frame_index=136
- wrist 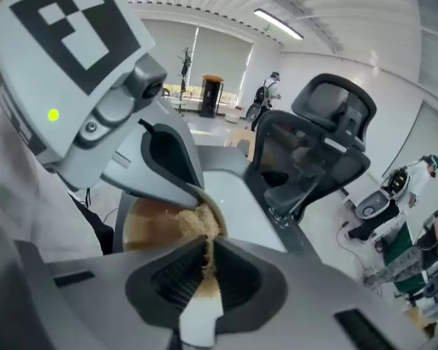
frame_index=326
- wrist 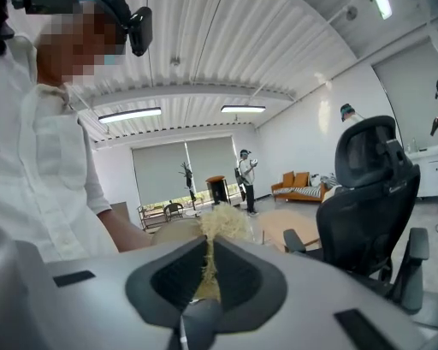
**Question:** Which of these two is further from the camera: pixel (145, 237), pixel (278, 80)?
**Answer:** pixel (278, 80)

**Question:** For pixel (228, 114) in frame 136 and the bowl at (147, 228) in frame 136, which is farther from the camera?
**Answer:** pixel (228, 114) in frame 136

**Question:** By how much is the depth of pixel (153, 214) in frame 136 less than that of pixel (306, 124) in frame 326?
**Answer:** 2.86 metres

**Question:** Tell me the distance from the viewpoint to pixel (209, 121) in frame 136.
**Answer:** 3.20 metres

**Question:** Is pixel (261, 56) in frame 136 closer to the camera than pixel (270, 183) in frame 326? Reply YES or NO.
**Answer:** YES

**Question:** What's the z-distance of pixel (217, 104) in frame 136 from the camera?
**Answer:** 3.27 metres

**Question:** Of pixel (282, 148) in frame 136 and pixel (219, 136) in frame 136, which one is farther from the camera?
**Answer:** pixel (219, 136) in frame 136

